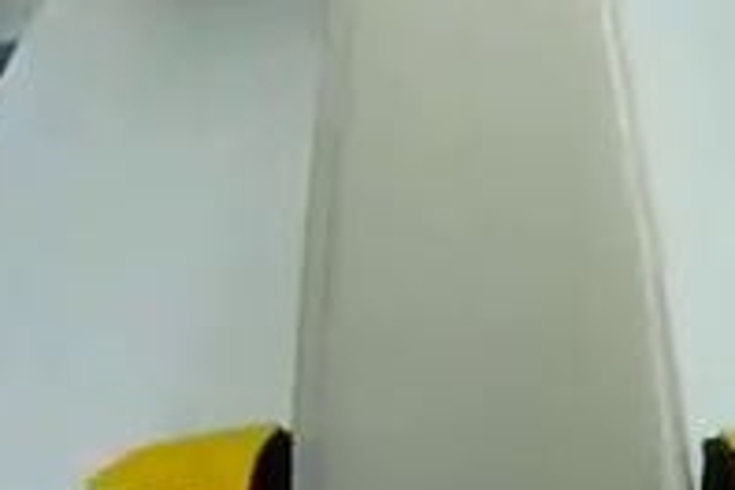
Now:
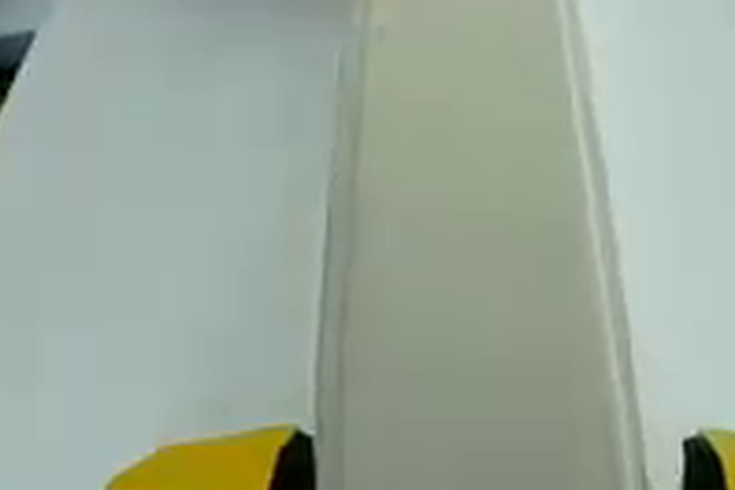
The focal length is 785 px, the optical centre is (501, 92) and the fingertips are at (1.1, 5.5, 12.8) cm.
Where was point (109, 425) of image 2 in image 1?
[81, 435]
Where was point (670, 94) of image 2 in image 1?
[684, 94]
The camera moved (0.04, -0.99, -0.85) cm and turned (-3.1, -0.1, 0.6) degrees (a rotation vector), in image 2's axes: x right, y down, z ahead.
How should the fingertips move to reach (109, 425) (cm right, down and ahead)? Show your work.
In image 1: (81, 435)
Lens distortion: too large to triangulate
Depth: about 14.8 cm
Right of the camera: about -8.8 cm
Down from the camera: about 7.4 cm
Offset = (right, down, depth) - fingertips = (-8.8, 7.4, 14.8) - (1.1, 5.5, 12.8) = (-9.9, 1.9, 2.0) cm
Between the fingers? no
